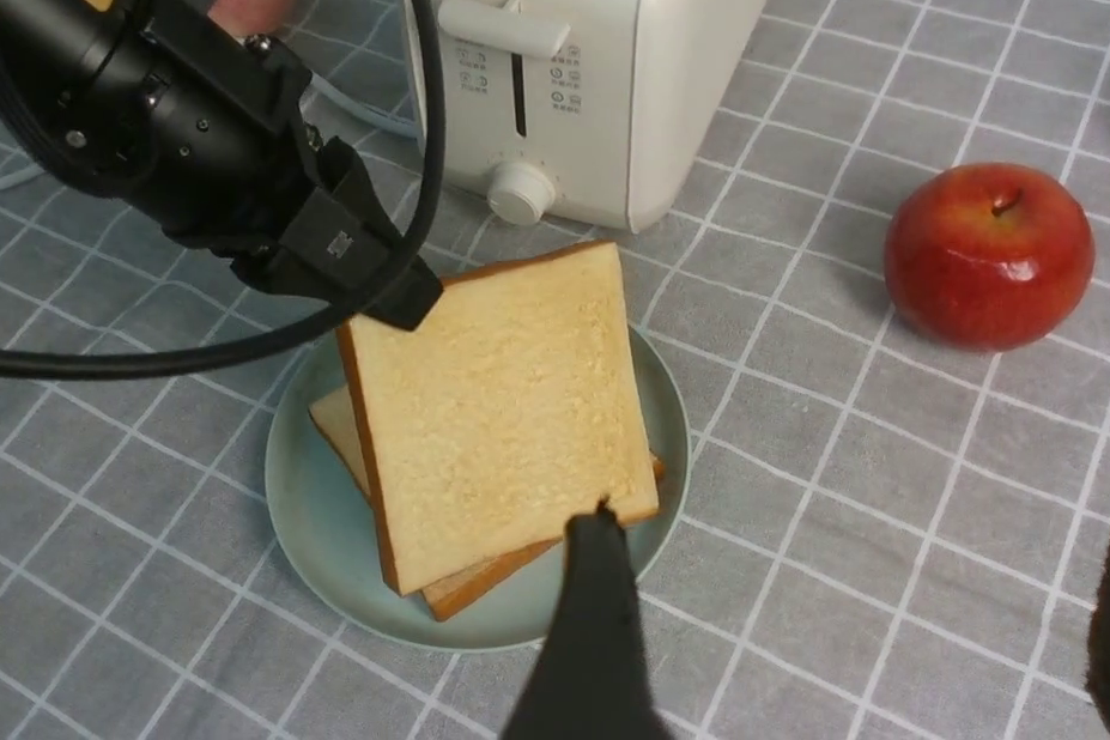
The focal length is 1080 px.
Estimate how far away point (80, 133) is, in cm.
32.1
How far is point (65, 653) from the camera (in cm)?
46.7
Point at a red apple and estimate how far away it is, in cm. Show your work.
Location: (990, 241)
Opposite edges: (989, 163), (989, 350)
Size in pixels = 350 - 163 = 187 px
Physical size ≈ 7.8 cm
Depth = focal length * physical size / size in pixels = 1080 * 7.8 / 187 = 45.0 cm
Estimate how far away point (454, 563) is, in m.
0.427
